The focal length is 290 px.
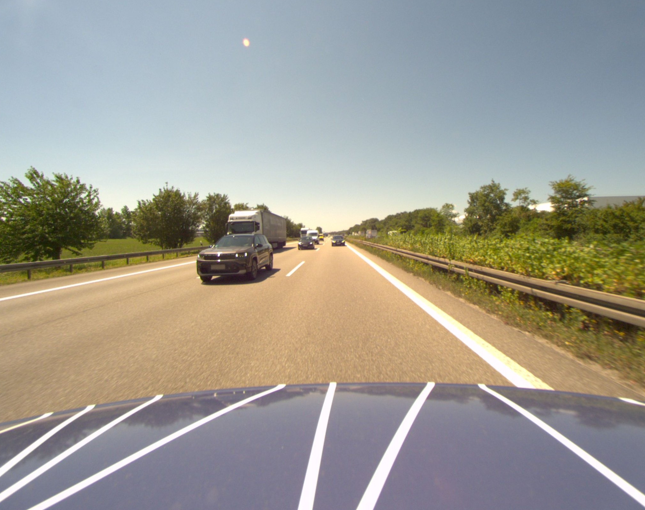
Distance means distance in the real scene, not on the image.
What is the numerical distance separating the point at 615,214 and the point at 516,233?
16315 millimetres

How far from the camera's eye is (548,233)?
109 ft

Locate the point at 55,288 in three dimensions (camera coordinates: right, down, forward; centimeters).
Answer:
(-958, 119, 1092)

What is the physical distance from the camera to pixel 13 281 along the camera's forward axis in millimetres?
14340

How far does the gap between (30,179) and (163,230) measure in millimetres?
12021

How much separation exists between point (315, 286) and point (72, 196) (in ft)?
74.1

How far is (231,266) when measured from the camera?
9.67m

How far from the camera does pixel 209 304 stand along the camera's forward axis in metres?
7.44

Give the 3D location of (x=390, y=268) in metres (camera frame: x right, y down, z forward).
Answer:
(3.19, 0.60, 13.43)

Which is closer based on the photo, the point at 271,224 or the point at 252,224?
the point at 252,224

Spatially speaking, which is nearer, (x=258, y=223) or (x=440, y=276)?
(x=440, y=276)

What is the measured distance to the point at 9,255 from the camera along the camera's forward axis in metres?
18.1

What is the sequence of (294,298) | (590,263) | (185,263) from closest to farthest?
(590,263) < (294,298) < (185,263)

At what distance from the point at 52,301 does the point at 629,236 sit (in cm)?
3768

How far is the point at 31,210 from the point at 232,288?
1897 cm

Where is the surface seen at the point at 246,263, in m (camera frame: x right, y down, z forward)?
(-2.52, 0.27, 9.82)

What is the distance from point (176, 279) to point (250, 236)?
12.7 m

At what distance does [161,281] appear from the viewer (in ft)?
38.4

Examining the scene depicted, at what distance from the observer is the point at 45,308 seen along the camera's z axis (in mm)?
7659

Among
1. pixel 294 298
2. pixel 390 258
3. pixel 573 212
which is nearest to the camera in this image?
pixel 294 298

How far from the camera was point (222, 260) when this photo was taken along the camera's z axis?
31.5 ft

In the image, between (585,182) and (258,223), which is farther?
(585,182)

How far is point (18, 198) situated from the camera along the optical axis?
1878 cm
